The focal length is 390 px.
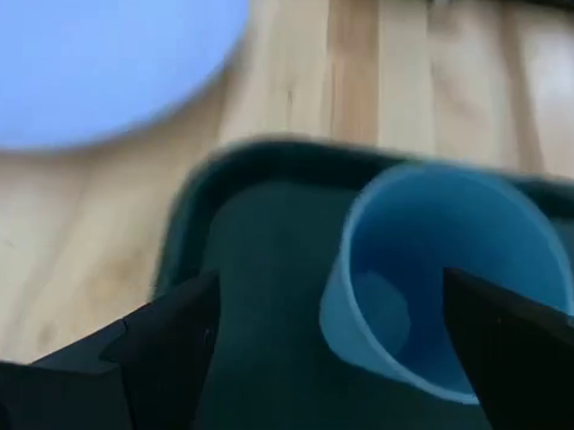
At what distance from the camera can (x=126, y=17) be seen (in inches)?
10.88

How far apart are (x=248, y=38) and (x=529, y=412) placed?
0.951 feet

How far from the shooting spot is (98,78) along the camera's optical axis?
0.836 ft

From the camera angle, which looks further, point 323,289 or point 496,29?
point 496,29

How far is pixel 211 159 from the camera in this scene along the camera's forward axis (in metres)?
0.226

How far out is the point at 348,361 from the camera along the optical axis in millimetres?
201

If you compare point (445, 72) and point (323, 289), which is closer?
point (323, 289)

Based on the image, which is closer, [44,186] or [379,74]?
[44,186]

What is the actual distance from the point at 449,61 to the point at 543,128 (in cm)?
9.1

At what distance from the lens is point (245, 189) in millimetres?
242

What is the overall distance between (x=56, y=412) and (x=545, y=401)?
0.252ft

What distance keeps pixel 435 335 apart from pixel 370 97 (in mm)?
174

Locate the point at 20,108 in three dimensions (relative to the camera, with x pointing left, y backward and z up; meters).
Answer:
(0.163, -0.238, 0.065)

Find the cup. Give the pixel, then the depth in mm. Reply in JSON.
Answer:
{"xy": [422, 239], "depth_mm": 191}

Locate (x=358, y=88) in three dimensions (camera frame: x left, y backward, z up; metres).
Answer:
(-0.053, -0.288, 0.094)

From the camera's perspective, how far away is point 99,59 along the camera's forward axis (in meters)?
0.261

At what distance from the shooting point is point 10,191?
0.226 m

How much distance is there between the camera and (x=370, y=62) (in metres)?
0.300
